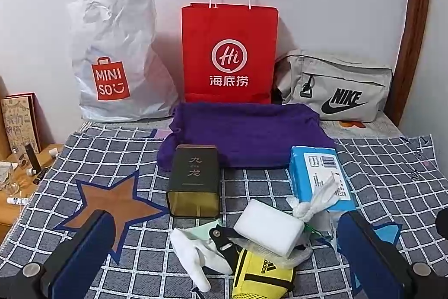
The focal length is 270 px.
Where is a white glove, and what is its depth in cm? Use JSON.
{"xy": [193, 254], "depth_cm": 31.3}
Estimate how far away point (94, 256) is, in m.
0.083
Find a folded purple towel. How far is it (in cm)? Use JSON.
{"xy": [246, 133], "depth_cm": 62.3}
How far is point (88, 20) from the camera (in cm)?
47.4
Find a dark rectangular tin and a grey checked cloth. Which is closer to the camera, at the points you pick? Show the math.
Dark rectangular tin: pixel (193, 182), depth ~ 39.3 cm
Grey checked cloth: pixel (128, 278), depth ~ 31.0 cm
Depths: 31.0 < 39.3
Closer: grey checked cloth
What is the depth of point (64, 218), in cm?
37.3
